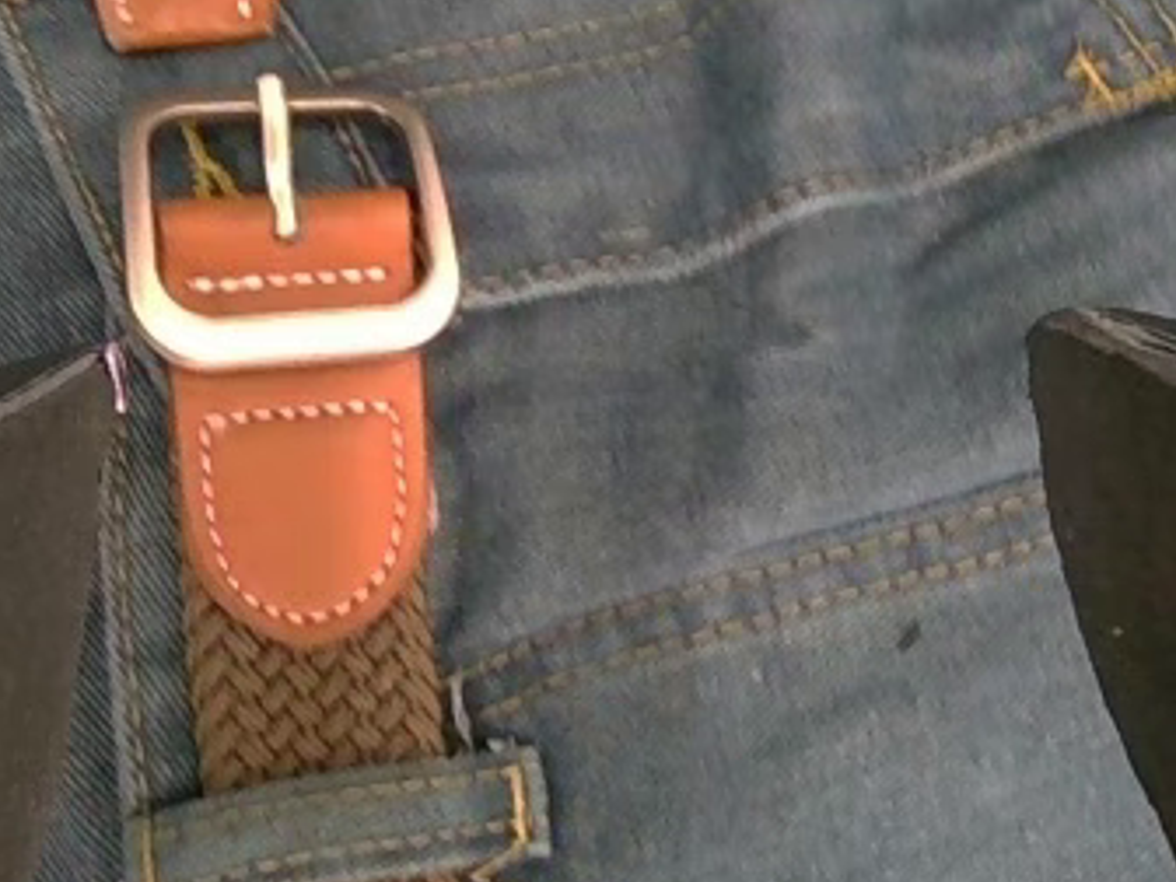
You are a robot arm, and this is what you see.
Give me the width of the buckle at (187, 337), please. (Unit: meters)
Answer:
0.038 m.
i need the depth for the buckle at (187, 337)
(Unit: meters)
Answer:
0.156 m.
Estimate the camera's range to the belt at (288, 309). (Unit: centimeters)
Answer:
16.3 cm.
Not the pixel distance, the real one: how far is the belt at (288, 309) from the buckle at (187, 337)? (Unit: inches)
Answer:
0.5 in.
